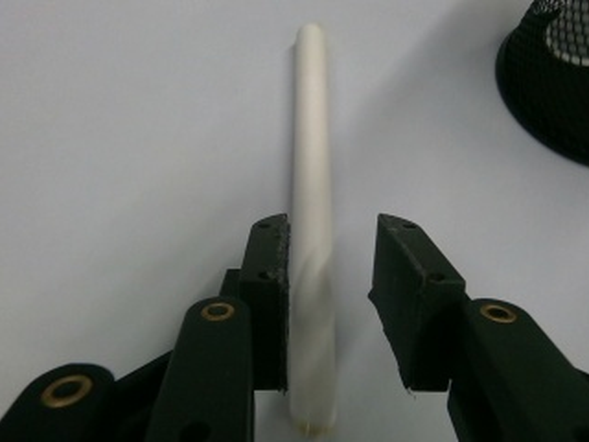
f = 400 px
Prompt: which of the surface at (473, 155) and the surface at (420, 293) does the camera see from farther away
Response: The surface at (473, 155)

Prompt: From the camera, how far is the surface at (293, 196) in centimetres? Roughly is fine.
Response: 13 cm

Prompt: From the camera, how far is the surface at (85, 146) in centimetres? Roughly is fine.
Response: 15 cm

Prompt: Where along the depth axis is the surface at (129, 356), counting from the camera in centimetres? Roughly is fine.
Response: 12 cm

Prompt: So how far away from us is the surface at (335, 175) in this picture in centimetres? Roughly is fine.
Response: 15 cm

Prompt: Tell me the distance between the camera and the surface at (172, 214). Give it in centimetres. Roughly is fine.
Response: 14 cm

